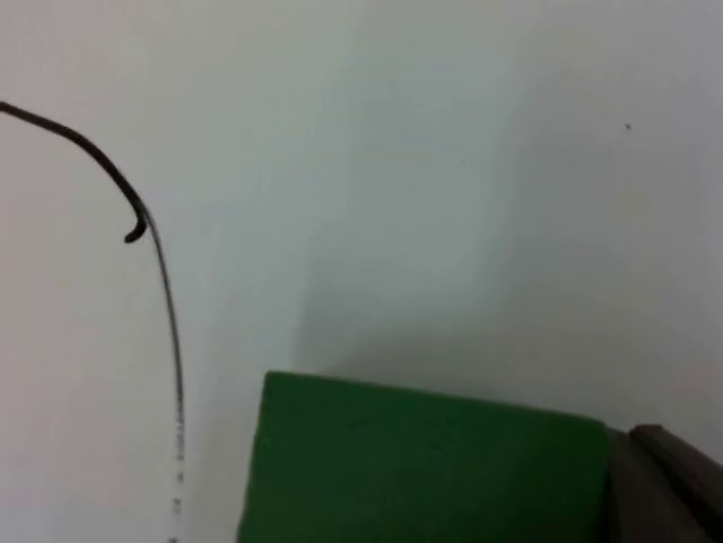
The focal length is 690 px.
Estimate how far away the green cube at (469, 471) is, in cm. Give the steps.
True size ~ 5.1 cm
Endpoints: (252, 457), (608, 480)
Size in the image = sqrt((608 - 252)**2 + (480 - 457)**2) = 357 px
Depth = focal length * true size / size in the image = 690 * 5.1 / 357 = 9.9 cm
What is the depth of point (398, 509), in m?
0.10
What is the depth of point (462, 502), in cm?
9.7
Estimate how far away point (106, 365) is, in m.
0.16
